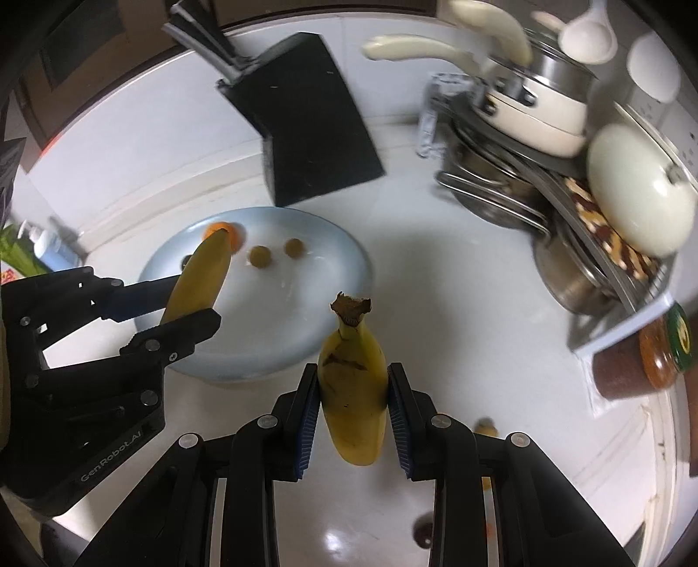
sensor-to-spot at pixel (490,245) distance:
32.8 cm.
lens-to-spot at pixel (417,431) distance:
7.3 cm.
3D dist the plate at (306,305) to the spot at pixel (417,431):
22.5 cm.
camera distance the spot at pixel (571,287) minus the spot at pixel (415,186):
-12.4 cm.
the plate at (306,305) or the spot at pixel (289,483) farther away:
The plate at (306,305).
